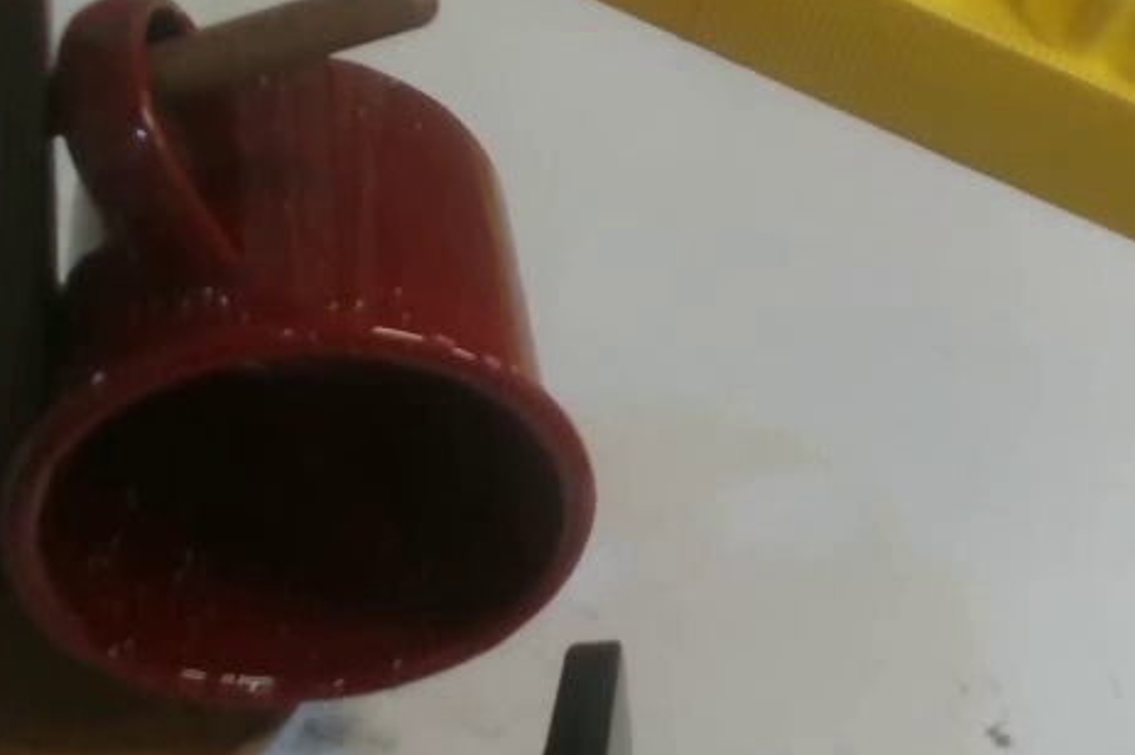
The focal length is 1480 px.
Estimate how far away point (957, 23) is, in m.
0.792
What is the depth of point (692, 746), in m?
0.355
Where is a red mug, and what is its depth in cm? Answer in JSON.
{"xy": [302, 479], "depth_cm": 33.2}
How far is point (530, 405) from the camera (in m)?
0.252
